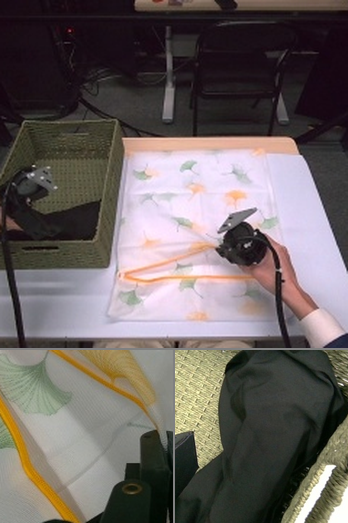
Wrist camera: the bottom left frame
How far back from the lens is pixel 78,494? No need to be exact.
5 in.
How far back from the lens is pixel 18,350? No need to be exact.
7 in.
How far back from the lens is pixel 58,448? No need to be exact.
6 in.
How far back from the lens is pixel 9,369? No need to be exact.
7 in.
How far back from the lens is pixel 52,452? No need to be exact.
6 in.
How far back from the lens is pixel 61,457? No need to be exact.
6 in.
